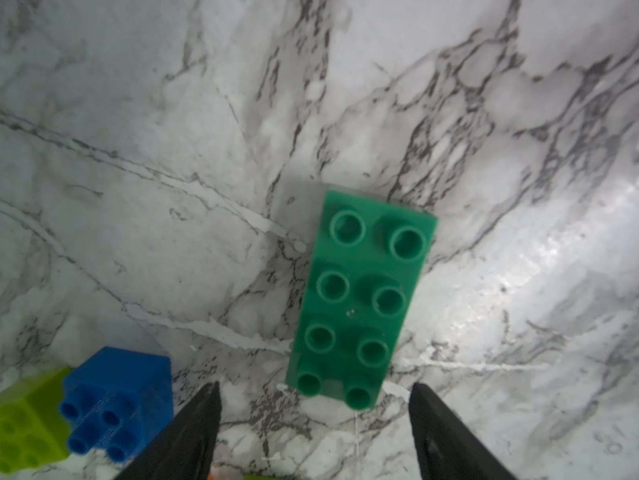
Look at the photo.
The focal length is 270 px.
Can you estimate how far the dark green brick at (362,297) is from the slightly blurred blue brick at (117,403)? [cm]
9.5 cm
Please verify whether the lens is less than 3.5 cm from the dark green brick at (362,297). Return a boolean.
False
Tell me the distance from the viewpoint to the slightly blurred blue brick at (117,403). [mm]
93 mm
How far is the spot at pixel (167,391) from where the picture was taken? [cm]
10.9 cm
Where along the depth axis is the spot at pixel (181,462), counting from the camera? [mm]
75 mm
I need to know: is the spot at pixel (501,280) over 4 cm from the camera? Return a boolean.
True
